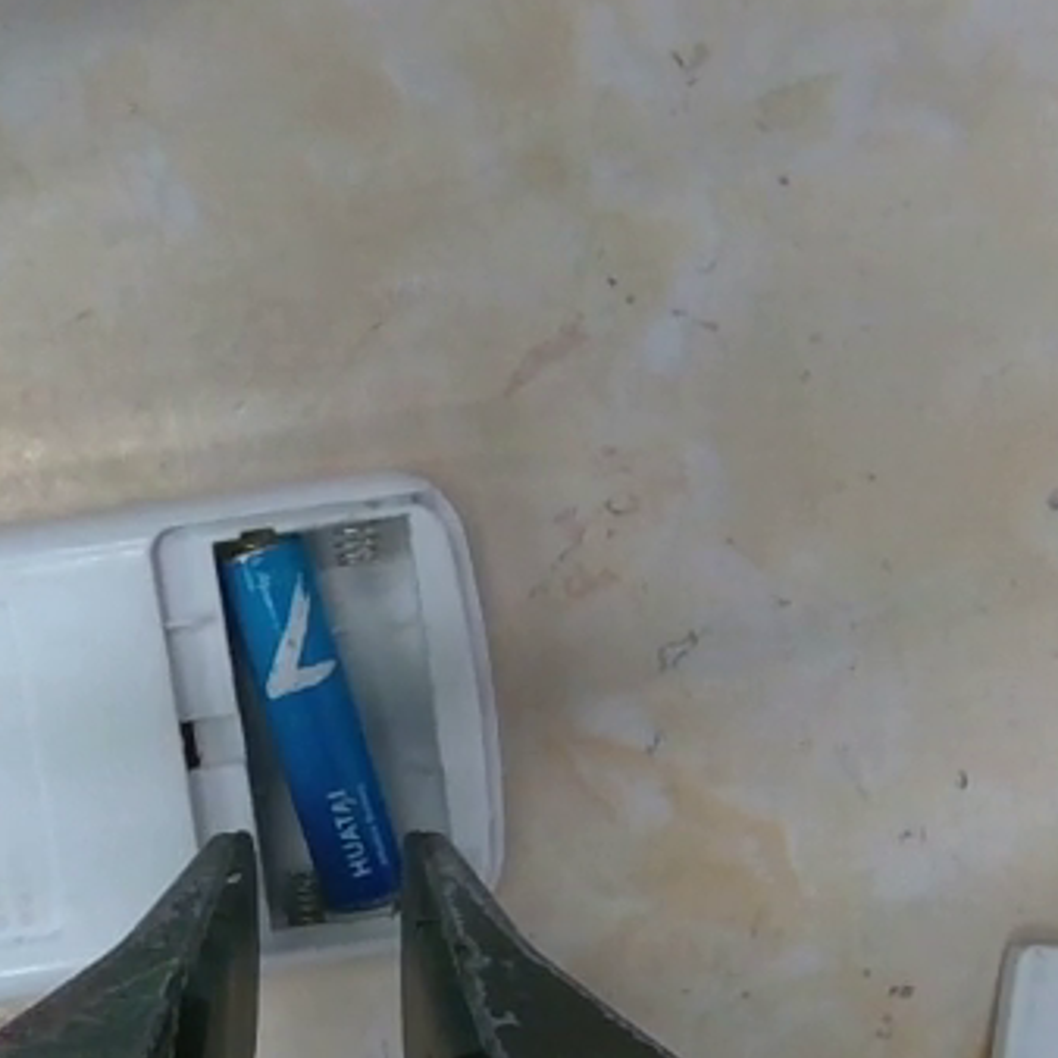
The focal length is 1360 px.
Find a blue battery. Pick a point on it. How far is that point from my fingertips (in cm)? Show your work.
Where the fingertips would meet: at (330, 872), depth ≈ 14.9 cm
Blue battery: at (286, 646), depth ≈ 15.7 cm
Ahead = object depth - fingertip depth = 15.7 - 14.9 = 0.8 cm
Right of the fingertips ≈ -0.5 cm
Down from the fingertips ≈ -2.5 cm
Distance = √(ahead² + right² + down²) = √(0.8² + (-0.5)² + (-2.5)²) = 2.7 cm
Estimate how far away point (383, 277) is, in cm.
15.9
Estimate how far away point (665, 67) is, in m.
0.156
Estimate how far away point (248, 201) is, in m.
0.157
